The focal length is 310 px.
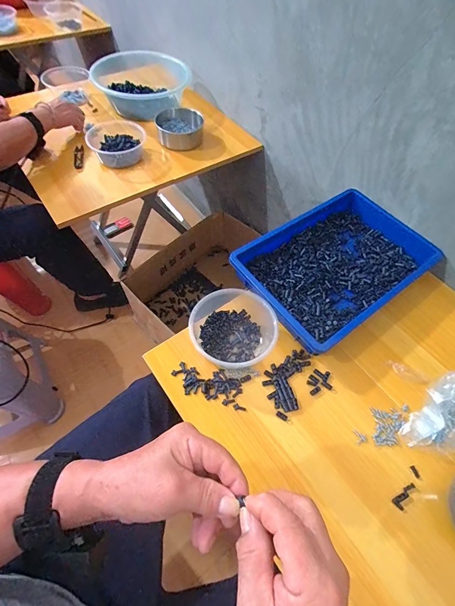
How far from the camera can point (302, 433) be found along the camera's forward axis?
476 mm

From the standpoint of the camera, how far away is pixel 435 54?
0.49m

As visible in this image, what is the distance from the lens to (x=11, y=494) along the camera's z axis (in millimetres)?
255

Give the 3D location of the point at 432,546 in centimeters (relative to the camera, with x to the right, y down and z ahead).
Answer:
(27.2, 32.4, 40.9)

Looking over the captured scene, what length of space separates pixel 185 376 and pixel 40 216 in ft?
2.17

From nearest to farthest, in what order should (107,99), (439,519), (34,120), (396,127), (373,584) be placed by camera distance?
1. (373,584)
2. (439,519)
3. (396,127)
4. (34,120)
5. (107,99)

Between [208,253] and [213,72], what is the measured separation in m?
0.60

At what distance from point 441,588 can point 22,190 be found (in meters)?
1.17

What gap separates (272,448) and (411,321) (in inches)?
14.52

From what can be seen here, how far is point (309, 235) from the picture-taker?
0.68m

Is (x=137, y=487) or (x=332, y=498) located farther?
(x=332, y=498)

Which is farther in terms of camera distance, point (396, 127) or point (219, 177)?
point (219, 177)

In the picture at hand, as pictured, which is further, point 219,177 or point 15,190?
point 219,177

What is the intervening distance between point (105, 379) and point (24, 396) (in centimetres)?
23.5

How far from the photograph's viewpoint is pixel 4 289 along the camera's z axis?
1.02 meters

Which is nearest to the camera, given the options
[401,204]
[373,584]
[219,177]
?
[373,584]

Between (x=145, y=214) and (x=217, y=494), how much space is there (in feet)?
3.41

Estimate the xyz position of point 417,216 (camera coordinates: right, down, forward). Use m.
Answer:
(0.394, -0.178, 0.636)

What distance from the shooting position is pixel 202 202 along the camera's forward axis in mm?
1488

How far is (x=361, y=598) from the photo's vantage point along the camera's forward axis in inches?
15.00

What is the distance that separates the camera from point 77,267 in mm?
1018

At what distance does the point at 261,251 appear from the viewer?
640mm

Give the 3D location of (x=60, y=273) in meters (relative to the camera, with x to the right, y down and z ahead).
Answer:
(-0.549, -0.097, 1.009)
